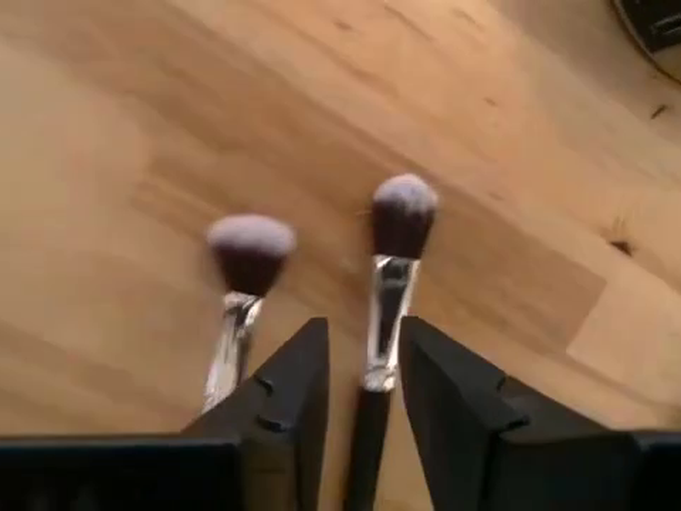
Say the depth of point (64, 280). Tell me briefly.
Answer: In camera coordinates, point (64, 280) has a depth of 14.2 centimetres.
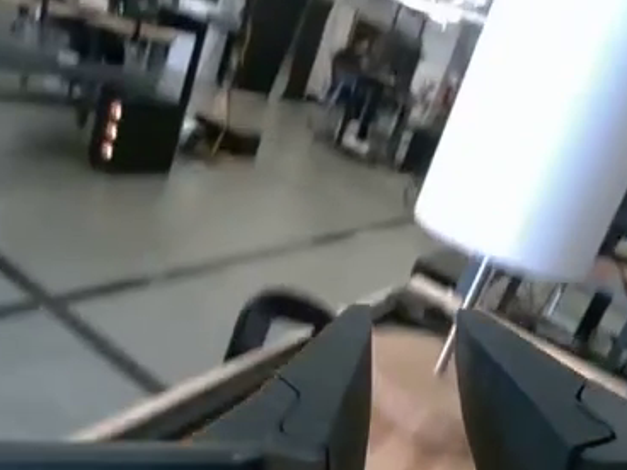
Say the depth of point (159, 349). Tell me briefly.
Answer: In camera coordinates, point (159, 349) has a depth of 190.6 centimetres.
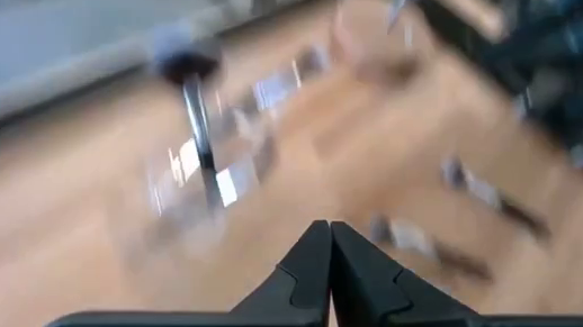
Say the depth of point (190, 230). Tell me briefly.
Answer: In camera coordinates, point (190, 230) has a depth of 32.1 centimetres.
